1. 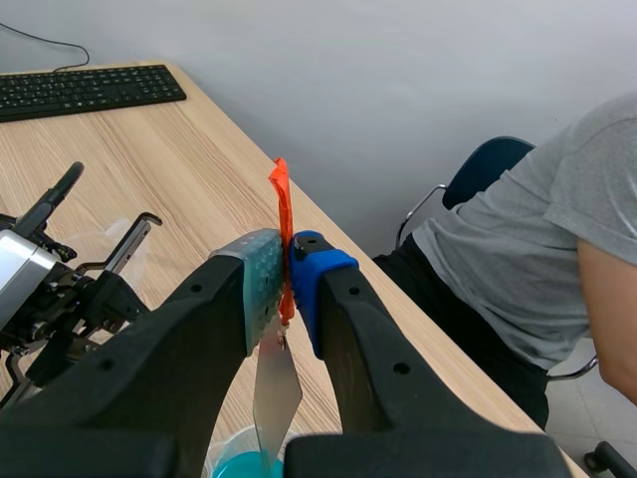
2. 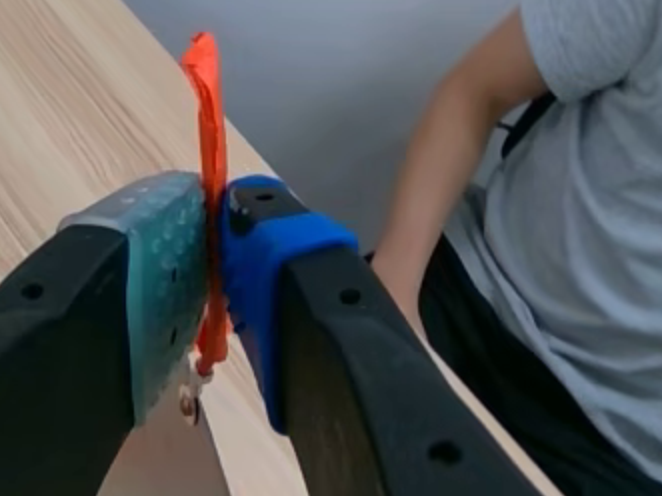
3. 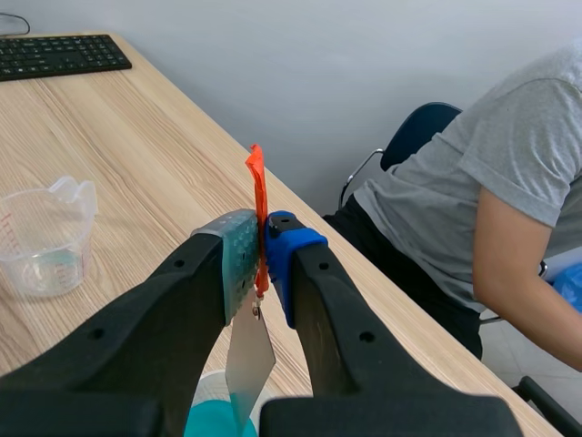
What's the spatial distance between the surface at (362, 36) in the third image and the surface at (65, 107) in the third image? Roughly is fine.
The distance is about 63 centimeters.
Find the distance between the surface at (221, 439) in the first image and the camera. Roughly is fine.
The depth is 39 centimeters.
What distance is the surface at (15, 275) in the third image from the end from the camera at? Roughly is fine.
Approximately 17 centimeters.
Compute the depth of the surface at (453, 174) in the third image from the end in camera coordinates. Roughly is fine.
About 104 centimeters.
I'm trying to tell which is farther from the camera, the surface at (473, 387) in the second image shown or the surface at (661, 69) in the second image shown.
The surface at (473, 387) in the second image shown is the more distant one.
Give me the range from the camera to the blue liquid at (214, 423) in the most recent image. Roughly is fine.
Depth: 32 centimeters.
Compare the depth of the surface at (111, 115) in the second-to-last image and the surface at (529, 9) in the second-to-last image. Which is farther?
The more distant is the surface at (529, 9) in the second-to-last image.
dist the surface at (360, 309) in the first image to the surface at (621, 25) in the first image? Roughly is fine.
Approximately 99 centimeters.
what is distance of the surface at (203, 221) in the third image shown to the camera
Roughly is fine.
Its depth is about 51 centimeters.
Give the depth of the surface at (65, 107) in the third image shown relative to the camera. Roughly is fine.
The surface at (65, 107) in the third image shown sits about 59 centimeters away.
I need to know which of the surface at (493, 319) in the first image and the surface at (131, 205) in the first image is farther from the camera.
The surface at (493, 319) in the first image, it's more distant.
